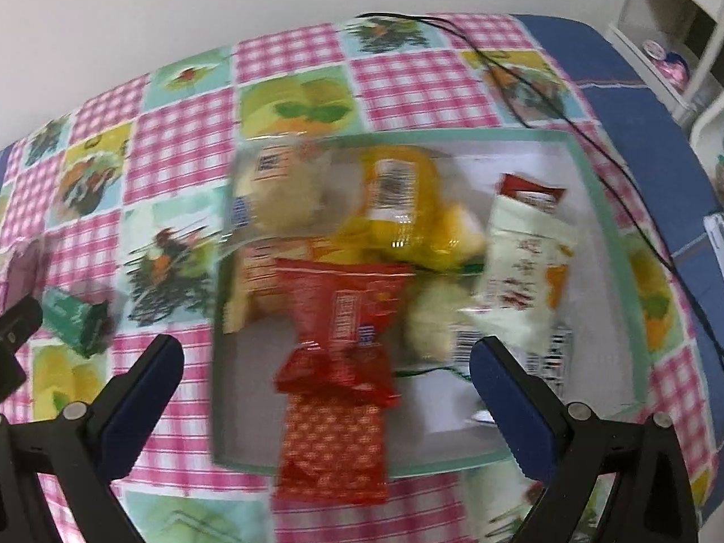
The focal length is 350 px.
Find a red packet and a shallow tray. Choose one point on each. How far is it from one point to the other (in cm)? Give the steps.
Red packet: at (343, 307), depth ≈ 16.7 cm
Shallow tray: at (431, 431), depth ≈ 18.4 cm
Offset across the image ≈ 10.4 cm
Depth offset = 18.4 − 16.7 = 1.7 cm
Straight-line distance = √(offset across the image² + depth offset²) = √(10.4² + 1.7²) = 10.5 cm
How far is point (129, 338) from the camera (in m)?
0.240
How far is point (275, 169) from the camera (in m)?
0.216
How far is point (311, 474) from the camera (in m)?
0.154
